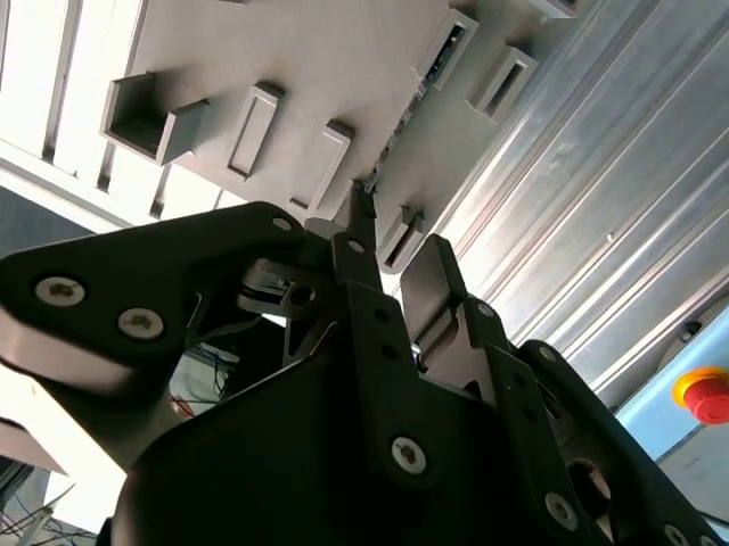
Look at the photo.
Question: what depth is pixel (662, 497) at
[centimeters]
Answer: Approximately 9.2 cm

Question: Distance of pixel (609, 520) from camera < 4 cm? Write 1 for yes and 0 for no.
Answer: 0

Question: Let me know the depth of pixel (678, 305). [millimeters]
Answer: Approximately 312 mm

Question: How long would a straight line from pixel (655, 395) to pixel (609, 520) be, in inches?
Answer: Approximately 10.3 in

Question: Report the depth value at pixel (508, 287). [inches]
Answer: Approximately 12.6 in

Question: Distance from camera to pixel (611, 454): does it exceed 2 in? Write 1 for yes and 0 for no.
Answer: 1

